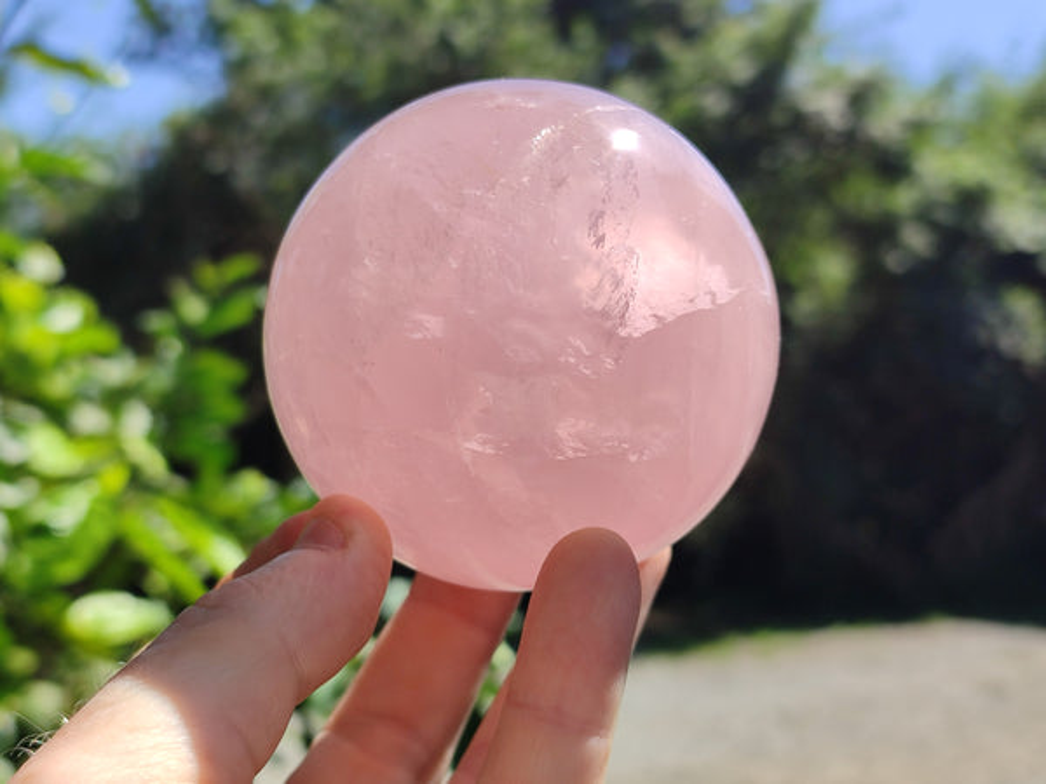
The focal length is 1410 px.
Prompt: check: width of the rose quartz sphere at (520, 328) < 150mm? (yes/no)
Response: yes

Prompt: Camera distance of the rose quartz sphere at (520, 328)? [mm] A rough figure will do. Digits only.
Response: 204

